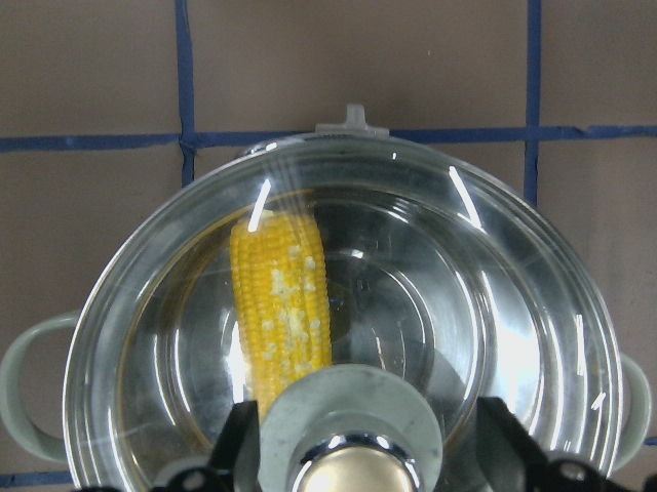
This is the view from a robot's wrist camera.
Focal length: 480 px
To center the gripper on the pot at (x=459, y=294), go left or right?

Right.

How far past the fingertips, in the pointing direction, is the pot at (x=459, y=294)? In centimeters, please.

Approximately 13.7 centimeters.

